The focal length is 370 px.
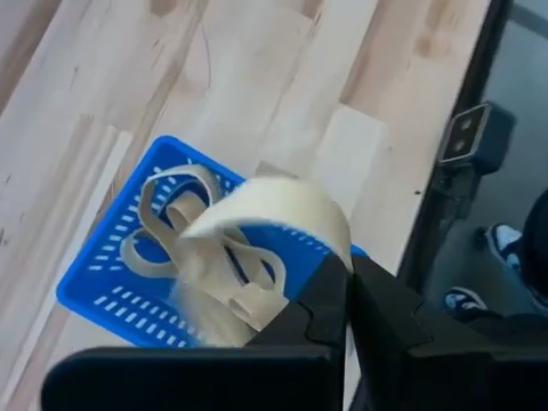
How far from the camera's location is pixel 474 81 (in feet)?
1.014

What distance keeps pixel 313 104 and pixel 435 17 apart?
13.9 cm

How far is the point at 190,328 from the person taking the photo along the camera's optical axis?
0.856ft

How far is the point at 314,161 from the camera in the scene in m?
0.293

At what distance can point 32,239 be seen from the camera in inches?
10.79

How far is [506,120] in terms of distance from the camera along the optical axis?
0.250 metres

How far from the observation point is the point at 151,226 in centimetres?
24.4

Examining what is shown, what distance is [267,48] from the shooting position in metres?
0.299

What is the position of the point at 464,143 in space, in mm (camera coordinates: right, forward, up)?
(142, 264, 47)

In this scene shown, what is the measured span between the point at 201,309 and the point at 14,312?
131mm

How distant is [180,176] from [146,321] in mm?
95

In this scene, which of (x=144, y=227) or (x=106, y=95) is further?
(x=106, y=95)

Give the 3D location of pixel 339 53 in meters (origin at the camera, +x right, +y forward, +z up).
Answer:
(0.055, 0.303, 0.126)

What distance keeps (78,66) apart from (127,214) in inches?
5.20

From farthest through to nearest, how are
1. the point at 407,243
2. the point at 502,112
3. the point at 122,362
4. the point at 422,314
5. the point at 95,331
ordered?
the point at 407,243
the point at 95,331
the point at 502,112
the point at 422,314
the point at 122,362

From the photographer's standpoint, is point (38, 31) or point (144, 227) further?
point (38, 31)

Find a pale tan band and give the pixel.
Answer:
[273,199]

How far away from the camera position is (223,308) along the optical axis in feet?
0.801
